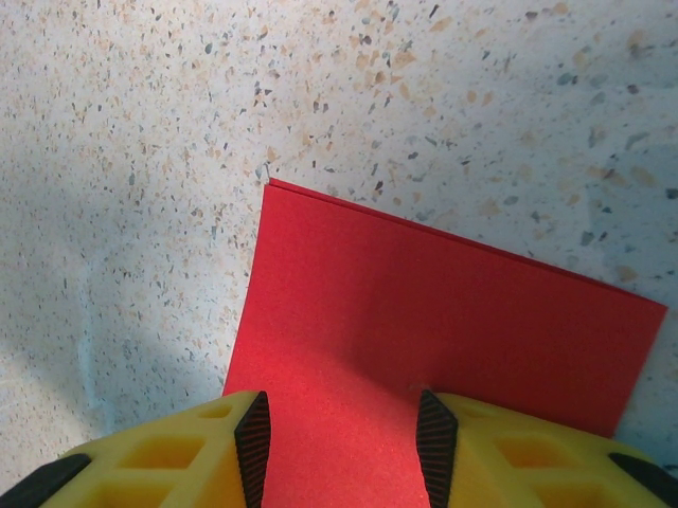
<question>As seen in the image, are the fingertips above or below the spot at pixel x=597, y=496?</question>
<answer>above</answer>
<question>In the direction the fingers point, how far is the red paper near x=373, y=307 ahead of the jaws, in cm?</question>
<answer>1.5 centimetres</answer>
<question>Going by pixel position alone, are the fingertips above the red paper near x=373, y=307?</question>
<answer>no</answer>
